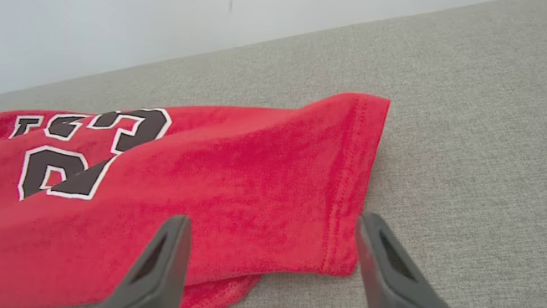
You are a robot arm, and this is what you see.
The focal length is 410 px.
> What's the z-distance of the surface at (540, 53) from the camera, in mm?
Estimated at 326 millimetres.
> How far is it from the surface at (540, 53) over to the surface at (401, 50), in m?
Approximately 0.110 metres.
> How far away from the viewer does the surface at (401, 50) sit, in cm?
37.5 centimetres or so.
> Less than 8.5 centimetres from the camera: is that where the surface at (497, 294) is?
no
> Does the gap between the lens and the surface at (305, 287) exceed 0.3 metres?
no
